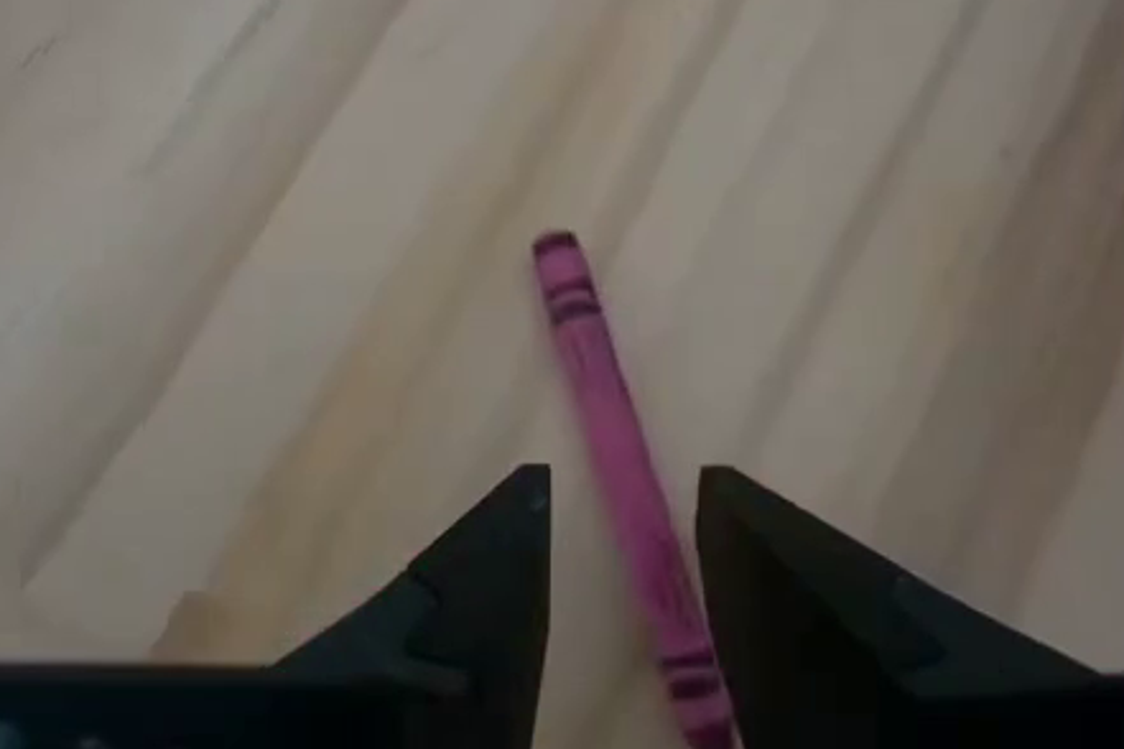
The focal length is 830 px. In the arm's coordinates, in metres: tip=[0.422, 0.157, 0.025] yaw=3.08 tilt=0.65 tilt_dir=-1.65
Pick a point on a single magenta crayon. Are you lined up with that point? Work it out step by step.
Single magenta crayon: at (615, 436)
Going straight down, the gripper lands at: (619, 523)
Offset right in the image ≈ -0.001 m
Offset up in the image ≈ 0.013 m
Image right, in the arm's axes = (cos(yaw), sin(yaw)) = (cos(3.08), sin(3.08)) = (-0.998, 0.062)
Image up, in the arm's axes = (-sin(yaw), cos(yaw)) = (-0.062, -0.998)
Move = offset right × image right + offset up × image up = -0.001 × (-0.998, 0.062) + 0.013 × (-0.062, -0.998) = (0.000, -0.013) m
Goal = tip + move = (0.422, 0.157) + (0.000, -0.013) = (0.422, 0.144) m
Length of the move = √(0.000² + (-0.013)²) = 0.013 m
Lined up (within 0.02 m)? 0.013 < 0.02, so yes
